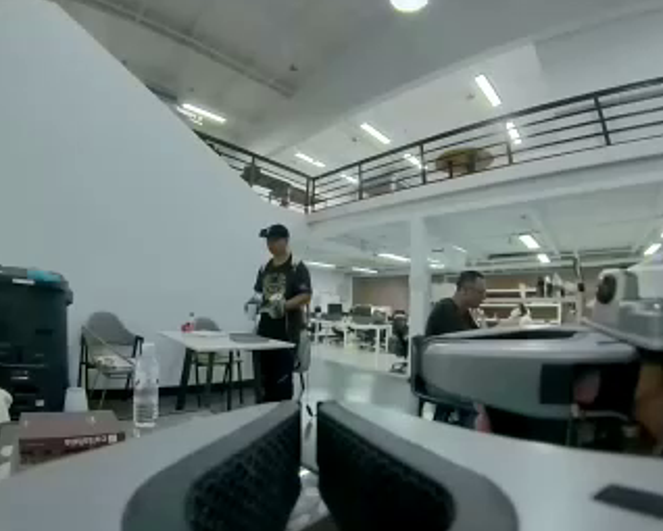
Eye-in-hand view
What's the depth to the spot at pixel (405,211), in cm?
Looks like 465.8cm.
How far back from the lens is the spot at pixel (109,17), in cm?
About 395.7cm.
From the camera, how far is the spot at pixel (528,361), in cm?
Roughly 13.7cm.
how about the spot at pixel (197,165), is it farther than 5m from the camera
no
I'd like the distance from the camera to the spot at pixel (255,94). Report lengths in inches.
264.6in, roughly.
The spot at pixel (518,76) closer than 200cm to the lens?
no
